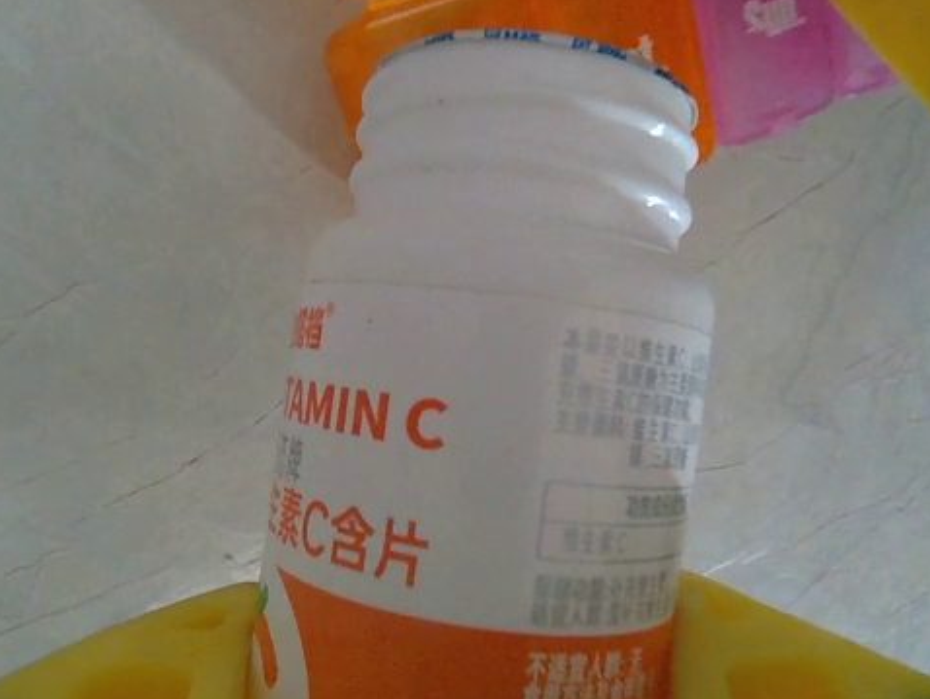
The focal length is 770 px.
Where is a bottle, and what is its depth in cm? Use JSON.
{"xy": [497, 382], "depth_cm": 6.8}
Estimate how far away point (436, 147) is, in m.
0.074
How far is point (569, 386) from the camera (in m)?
0.069
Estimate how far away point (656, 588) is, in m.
0.075
